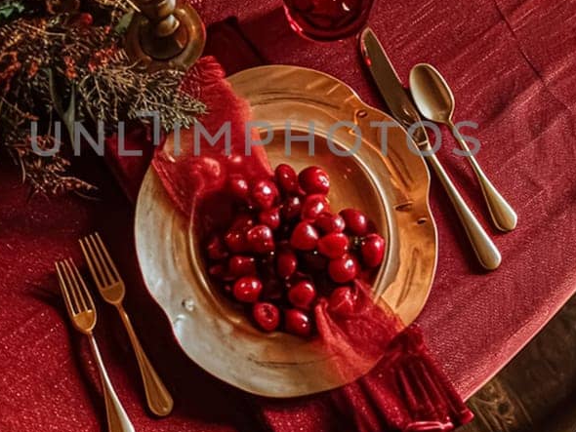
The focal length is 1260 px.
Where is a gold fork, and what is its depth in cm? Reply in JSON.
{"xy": [87, 329], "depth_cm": 109.0}
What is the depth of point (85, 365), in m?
1.090
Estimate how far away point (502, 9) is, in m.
1.184
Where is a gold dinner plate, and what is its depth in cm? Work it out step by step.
Position in the image: (352, 183)
Endpoints: (202, 368), (377, 112)
Span in pixels = √((377 - 202)² + (368 - 112)²) = 310 px
True span ≈ 26.9 cm
Distance from the camera = focal length · true span / span in pixels = 1260 · 26.9 / 310 = 109.3 cm
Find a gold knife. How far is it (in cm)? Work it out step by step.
Position in the image: (423, 143)
Endpoints: (360, 34), (494, 268)
Span in pixels = √((494 - 360)² + (268 - 34)²) = 270 px
True span ≈ 24.4 cm
Distance from the camera = focal length · true span / span in pixels = 1260 · 24.4 / 270 = 113.9 cm
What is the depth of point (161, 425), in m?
1.080
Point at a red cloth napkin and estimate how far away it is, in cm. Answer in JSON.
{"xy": [355, 336], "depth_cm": 106.2}
